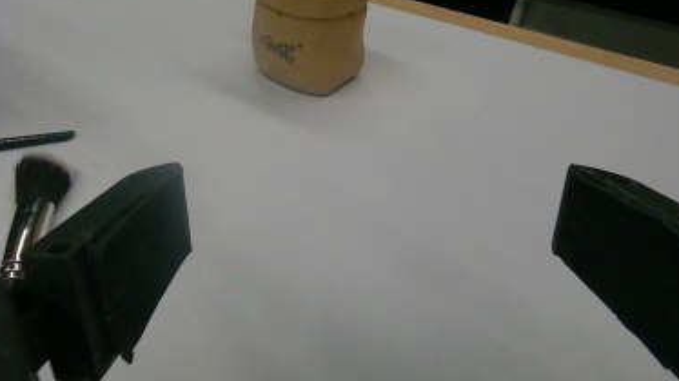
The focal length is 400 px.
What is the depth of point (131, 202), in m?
0.071
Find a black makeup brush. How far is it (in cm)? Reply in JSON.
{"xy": [42, 176], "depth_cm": 19.8}
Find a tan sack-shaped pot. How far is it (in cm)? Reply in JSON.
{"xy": [311, 4], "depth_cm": 24.1}
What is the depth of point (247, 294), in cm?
16.9
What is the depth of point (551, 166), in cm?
23.8
